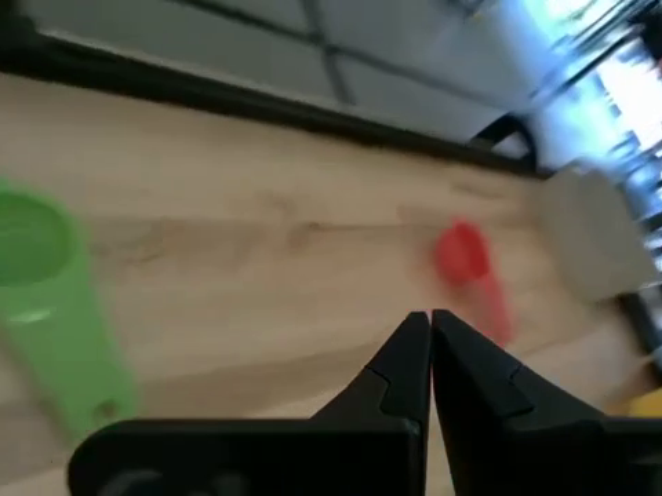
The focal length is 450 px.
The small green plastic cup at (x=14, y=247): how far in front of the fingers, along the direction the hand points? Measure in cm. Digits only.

10

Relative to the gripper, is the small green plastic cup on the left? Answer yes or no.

yes

